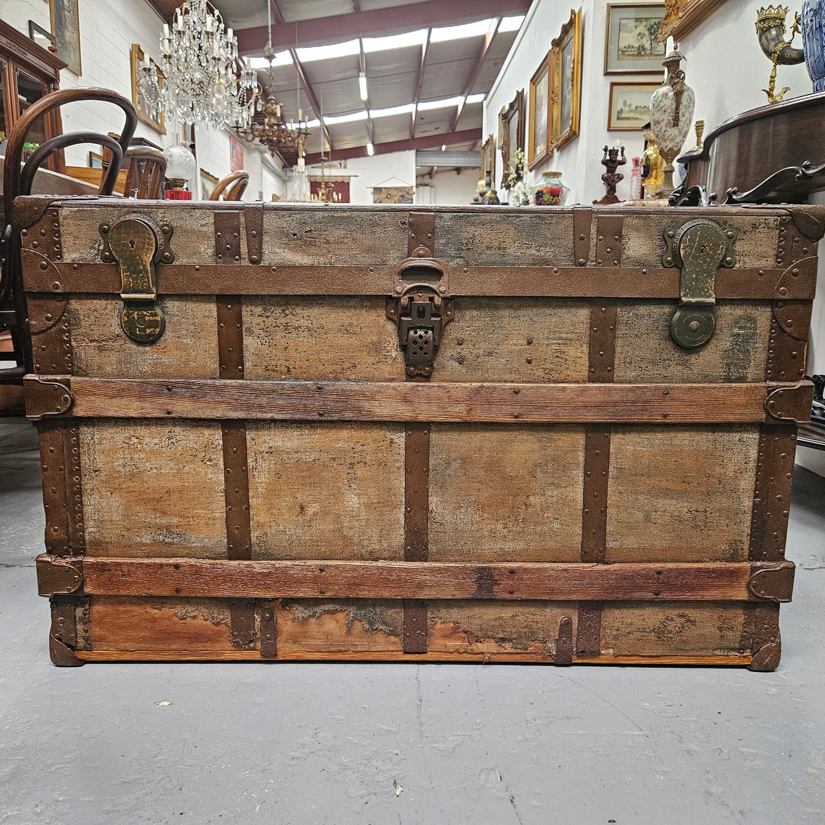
distance camera to the spot at (x=323, y=396) - 102.0 centimetres
the rusty metal strap near (x=380, y=280) depth estimate - 100.5 centimetres
the antique trunk near (x=420, y=428) range from camera - 103.2 centimetres
estimated depth of the iron latch near (x=696, y=277) - 99.8 centimetres
